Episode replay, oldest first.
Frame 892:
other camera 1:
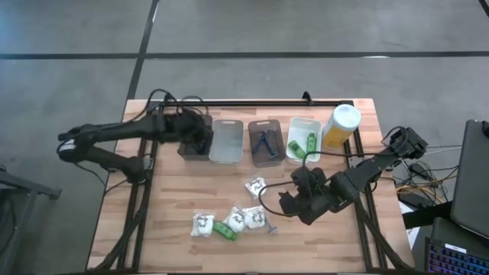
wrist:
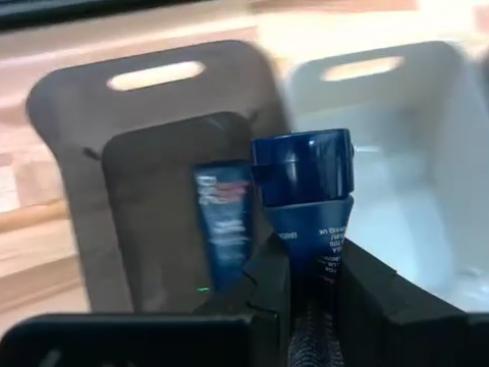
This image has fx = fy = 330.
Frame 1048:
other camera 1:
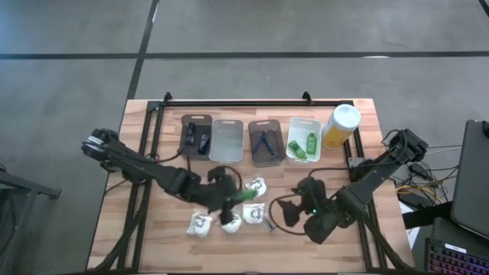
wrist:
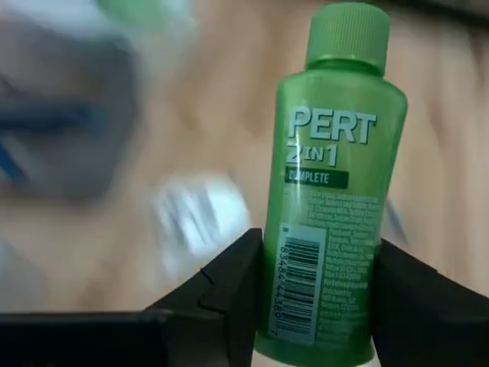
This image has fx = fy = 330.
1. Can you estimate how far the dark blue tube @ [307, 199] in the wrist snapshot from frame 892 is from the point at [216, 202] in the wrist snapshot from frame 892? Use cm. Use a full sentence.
The dark blue tube @ [307, 199] in the wrist snapshot from frame 892 lies at a distance from the point at [216, 202] in the wrist snapshot from frame 892 of about 20 cm.
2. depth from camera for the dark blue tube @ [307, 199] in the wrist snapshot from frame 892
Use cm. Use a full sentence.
The dark blue tube @ [307, 199] in the wrist snapshot from frame 892 appears at a camera distance of 8 cm.
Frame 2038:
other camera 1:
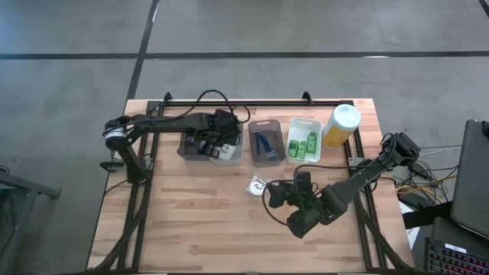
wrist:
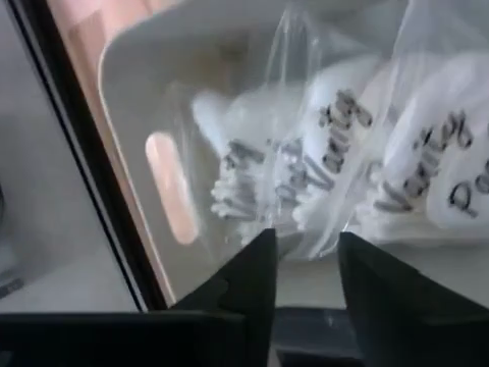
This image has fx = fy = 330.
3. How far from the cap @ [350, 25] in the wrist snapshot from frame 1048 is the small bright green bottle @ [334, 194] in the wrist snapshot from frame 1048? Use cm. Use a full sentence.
The small bright green bottle @ [334, 194] in the wrist snapshot from frame 1048 and the cap @ [350, 25] in the wrist snapshot from frame 1048 sit about 4 cm from each other.
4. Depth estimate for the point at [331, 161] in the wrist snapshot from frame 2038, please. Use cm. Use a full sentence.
Relative to the camera, the point at [331, 161] in the wrist snapshot from frame 2038 sits at a depth of 16 cm.
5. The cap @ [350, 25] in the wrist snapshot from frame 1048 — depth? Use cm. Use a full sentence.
Measured from the camera, the cap @ [350, 25] in the wrist snapshot from frame 1048 is 8 cm away.
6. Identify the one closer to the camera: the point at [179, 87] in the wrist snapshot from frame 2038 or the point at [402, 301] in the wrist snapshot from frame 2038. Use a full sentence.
Measured from the camera, the closer of the point at [179, 87] in the wrist snapshot from frame 2038 and the point at [402, 301] in the wrist snapshot from frame 2038 is the point at [402, 301] in the wrist snapshot from frame 2038.
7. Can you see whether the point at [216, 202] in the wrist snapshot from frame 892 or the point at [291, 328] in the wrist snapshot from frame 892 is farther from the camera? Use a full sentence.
Between the point at [291, 328] in the wrist snapshot from frame 892 and the point at [216, 202] in the wrist snapshot from frame 892, the one that lies farther from the camera is the point at [216, 202] in the wrist snapshot from frame 892.
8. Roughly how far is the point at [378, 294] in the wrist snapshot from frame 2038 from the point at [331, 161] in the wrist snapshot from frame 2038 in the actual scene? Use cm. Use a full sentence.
The estimated distance from the point at [331, 161] in the wrist snapshot from frame 2038 to the point at [378, 294] in the wrist snapshot from frame 2038 is 9 cm.
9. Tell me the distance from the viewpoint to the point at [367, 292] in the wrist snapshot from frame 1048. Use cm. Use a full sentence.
The distance from the camera to the point at [367, 292] in the wrist snapshot from frame 1048 is 8 cm.
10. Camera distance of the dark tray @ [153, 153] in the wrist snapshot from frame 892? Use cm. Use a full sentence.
Seen from the camera, the dark tray @ [153, 153] in the wrist snapshot from frame 892 lies at a depth of 29 cm.
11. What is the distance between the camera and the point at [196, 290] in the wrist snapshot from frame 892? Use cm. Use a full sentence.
The depth of the point at [196, 290] in the wrist snapshot from frame 892 is 26 cm.
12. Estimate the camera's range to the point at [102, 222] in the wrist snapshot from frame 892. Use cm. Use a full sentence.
The z-distance from the camera to the point at [102, 222] in the wrist snapshot from frame 892 is 27 cm.
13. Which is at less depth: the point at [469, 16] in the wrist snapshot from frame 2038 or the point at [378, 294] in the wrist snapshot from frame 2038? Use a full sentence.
Looking at the point at [469, 16] in the wrist snapshot from frame 2038 and the point at [378, 294] in the wrist snapshot from frame 2038, the camera sits closer to the point at [378, 294] in the wrist snapshot from frame 2038.
